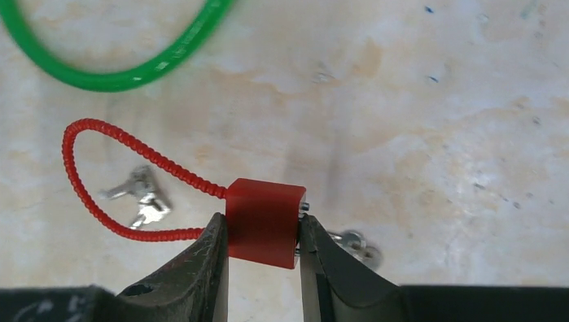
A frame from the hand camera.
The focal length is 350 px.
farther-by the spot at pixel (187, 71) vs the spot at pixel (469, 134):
36 mm
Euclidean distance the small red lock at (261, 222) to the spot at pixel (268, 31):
115 mm
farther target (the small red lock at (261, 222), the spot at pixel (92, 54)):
the spot at pixel (92, 54)
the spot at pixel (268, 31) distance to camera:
201 mm
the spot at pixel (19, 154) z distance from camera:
260 mm
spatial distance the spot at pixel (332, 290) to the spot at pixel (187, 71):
181 mm
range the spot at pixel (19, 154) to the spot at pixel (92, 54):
101 mm
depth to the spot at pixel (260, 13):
201 mm
